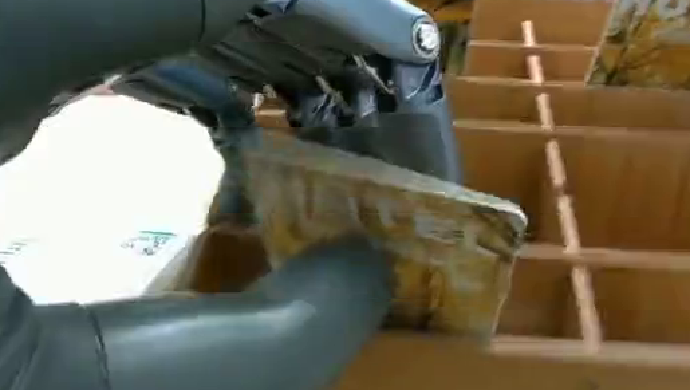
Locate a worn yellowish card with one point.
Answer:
[389,232]

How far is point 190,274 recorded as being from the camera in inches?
5.37

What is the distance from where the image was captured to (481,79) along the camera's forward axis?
0.614ft

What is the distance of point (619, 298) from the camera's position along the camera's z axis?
5.56 inches

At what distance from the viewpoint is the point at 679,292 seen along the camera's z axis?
13.8 centimetres

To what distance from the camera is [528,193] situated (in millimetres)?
179

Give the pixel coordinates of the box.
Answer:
(669,196)

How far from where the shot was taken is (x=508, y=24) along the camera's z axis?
0.717ft

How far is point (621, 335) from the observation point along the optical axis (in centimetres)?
14.6
